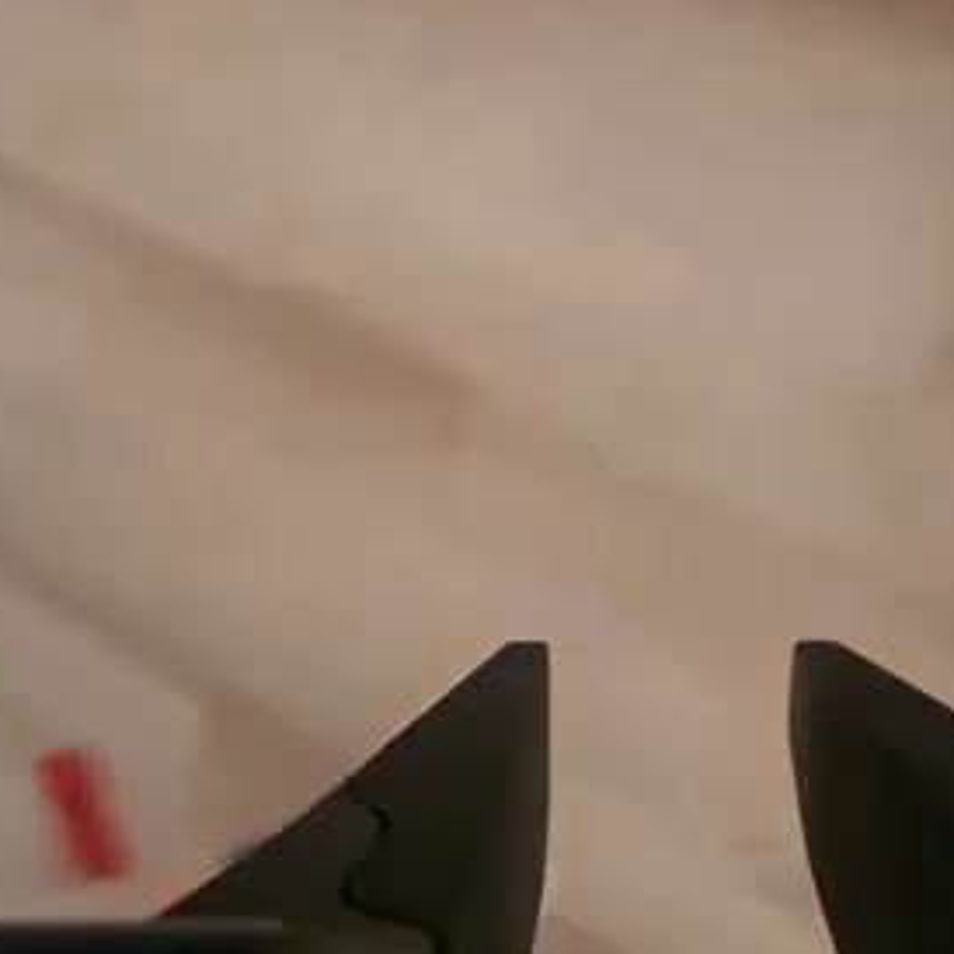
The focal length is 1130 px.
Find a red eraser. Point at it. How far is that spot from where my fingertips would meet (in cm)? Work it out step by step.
Where the fingertips would meet: pixel (689, 686), depth ≈ 10.9 cm
Red eraser: pixel (88, 830), depth ≈ 40.0 cm
Forward = object depth - fingertip depth = 40.0 - 10.9 = 29.1 cm
Right of the fingertips ≈ -18.5 cm
Down from the fingertips ≈ 10.1 cm
Distance = sqrt(forward^2 + right^2 + down^2) = sqrt(29.1^2 + (-18.5)^2 + 10.1^2) = 35.9 cm
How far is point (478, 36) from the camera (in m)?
0.279
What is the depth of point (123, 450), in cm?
35.8
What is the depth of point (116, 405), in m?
0.355
